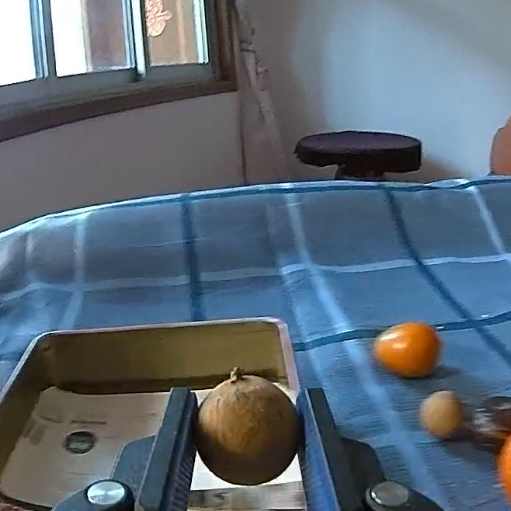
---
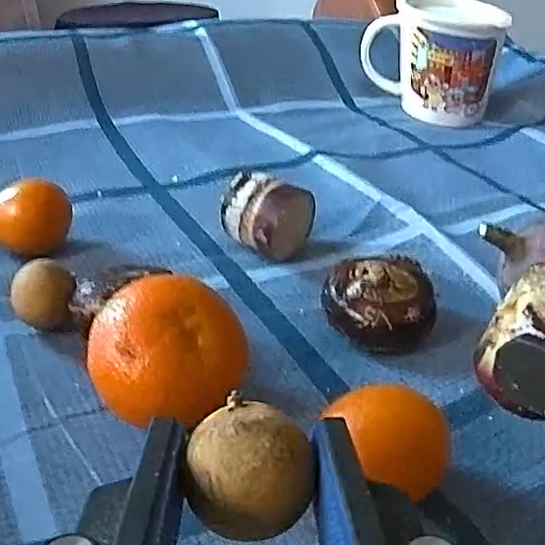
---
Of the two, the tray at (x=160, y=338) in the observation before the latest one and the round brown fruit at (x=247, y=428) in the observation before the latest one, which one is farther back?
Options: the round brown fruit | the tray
the tray
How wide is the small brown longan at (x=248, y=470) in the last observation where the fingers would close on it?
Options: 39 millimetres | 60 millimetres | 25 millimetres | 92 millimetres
25 millimetres
